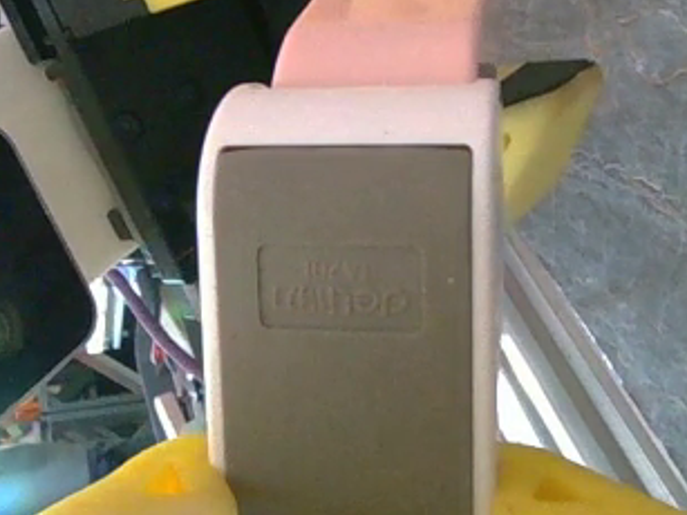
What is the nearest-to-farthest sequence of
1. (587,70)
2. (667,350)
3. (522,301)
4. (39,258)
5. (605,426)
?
(587,70)
(39,258)
(667,350)
(605,426)
(522,301)

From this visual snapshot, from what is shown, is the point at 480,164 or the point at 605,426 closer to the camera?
the point at 480,164

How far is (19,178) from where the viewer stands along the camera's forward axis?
5.81 inches

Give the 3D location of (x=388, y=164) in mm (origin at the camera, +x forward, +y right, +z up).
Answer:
(78, 4, 8)

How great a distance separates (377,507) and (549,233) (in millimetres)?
283

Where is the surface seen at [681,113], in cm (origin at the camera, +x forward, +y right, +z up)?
(27.4, 10.9, 4.6)

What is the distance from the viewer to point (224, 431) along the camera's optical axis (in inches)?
3.33

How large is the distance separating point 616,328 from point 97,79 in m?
0.22

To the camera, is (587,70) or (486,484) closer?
(486,484)

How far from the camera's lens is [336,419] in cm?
8.3

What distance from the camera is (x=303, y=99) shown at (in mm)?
82

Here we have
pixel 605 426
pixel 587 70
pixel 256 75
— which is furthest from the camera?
pixel 605 426

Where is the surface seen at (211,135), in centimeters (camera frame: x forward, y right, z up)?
(8.3, -1.2, 1.2)

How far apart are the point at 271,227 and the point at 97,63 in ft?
0.31

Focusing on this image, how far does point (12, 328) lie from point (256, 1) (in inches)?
3.31

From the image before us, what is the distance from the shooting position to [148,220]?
0.17 metres

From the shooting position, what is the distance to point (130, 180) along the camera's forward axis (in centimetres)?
16.9

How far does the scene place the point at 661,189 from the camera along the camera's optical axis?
286 millimetres

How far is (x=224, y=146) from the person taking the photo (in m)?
0.08

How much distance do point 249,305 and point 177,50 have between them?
4.05 inches

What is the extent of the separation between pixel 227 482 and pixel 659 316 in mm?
241

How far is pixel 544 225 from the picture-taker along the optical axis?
0.35m

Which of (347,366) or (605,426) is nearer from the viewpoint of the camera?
(347,366)
